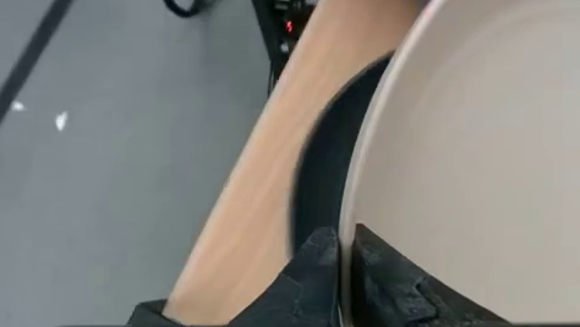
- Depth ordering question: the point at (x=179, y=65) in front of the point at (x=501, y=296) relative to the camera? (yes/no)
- no
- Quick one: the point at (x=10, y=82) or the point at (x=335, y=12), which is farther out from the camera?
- the point at (x=10, y=82)
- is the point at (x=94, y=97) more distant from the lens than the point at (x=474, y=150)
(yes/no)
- yes
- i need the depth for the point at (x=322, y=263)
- about 7.7 centimetres
